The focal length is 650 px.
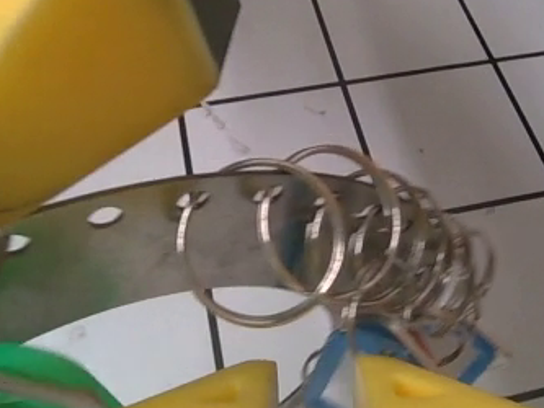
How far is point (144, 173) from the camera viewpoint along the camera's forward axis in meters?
0.359

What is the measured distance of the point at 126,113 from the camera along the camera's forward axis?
7.9 cm

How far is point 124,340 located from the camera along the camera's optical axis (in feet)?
1.021

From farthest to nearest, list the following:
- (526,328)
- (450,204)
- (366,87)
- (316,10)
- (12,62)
(316,10) > (366,87) > (450,204) > (526,328) > (12,62)

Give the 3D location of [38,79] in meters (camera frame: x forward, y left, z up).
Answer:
(0.067, 0.024, 0.013)

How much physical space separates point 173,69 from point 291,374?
9.53 inches

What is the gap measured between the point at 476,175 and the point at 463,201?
20mm

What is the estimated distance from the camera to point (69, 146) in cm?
7.5

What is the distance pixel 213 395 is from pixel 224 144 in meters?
0.293

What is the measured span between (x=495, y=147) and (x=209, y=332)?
0.192 m

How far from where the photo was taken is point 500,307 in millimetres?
318

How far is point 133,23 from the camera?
7.3 cm

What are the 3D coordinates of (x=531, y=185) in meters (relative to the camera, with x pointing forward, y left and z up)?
(0.354, -0.145, 0.011)

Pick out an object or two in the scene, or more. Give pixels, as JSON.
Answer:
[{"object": "flat keyring", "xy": [133, 208]}]

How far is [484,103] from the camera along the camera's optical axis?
383mm

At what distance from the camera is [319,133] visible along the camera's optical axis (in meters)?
0.372

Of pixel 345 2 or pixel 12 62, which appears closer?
pixel 12 62

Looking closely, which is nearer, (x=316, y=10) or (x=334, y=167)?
(x=334, y=167)
